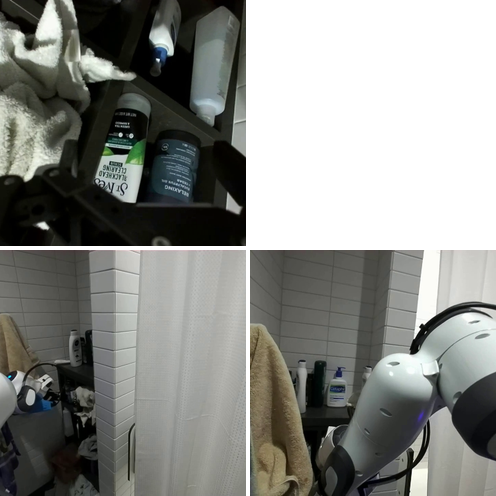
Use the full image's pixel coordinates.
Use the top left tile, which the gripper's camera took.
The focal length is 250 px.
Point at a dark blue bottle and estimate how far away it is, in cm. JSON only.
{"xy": [174, 164], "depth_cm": 34.8}
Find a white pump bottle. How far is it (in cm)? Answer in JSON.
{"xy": [166, 28], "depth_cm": 42.4}
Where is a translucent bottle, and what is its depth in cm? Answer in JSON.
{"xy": [215, 64], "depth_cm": 39.6}
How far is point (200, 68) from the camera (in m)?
0.41
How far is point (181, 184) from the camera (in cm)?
33.6
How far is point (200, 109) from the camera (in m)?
0.38
